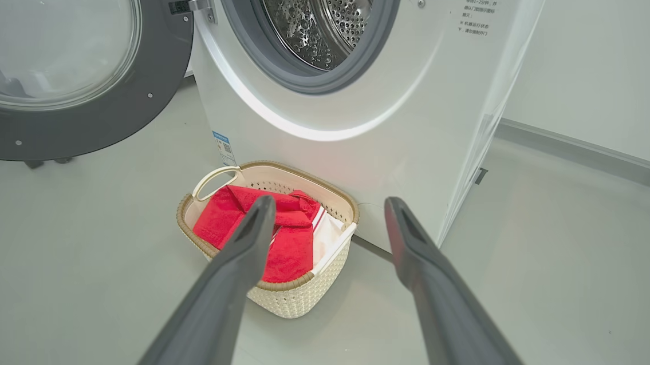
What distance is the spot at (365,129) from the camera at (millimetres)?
about 437 millimetres
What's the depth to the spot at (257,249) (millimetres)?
about 89 millimetres
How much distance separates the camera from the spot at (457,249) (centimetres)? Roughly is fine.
about 59 centimetres
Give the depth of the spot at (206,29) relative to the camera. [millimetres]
about 552 millimetres
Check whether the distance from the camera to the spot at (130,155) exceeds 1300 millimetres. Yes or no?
no
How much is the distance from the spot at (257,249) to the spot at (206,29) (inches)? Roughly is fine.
about 24 inches
